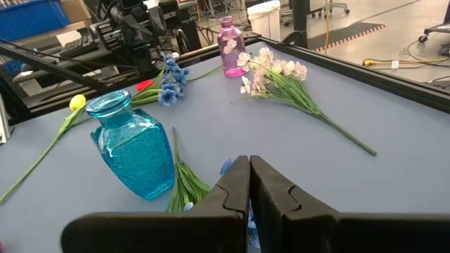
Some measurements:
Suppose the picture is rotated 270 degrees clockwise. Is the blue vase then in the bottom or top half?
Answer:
Bottom
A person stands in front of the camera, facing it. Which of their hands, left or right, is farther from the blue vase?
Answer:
Left
